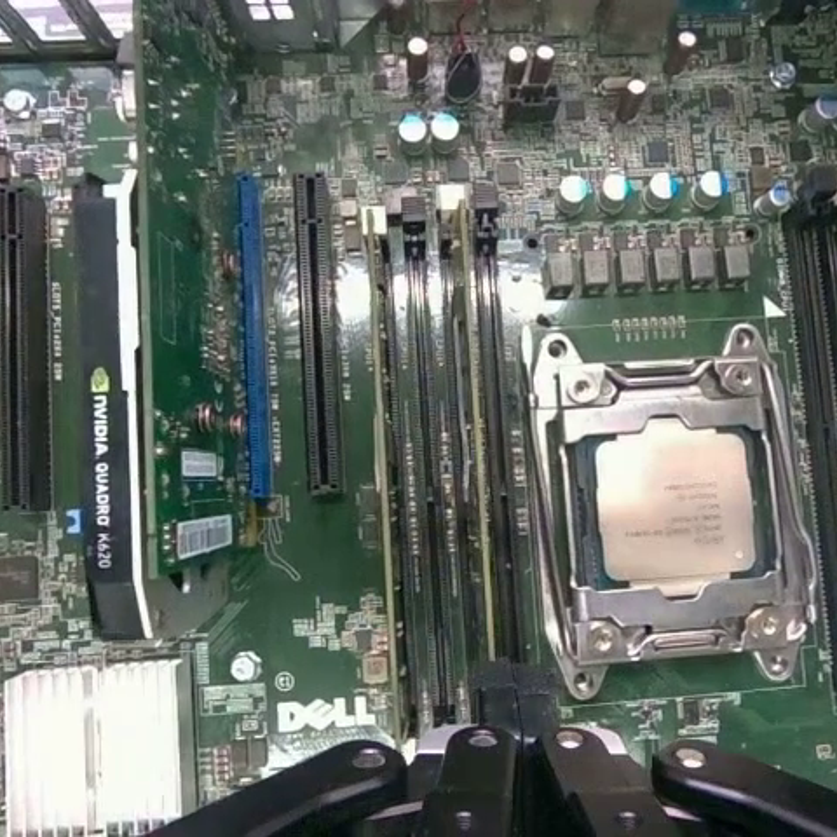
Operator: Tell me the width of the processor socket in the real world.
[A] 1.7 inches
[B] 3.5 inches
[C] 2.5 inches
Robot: A
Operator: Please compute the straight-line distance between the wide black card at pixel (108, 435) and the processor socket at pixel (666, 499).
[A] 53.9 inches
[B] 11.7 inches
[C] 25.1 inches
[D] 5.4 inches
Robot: D
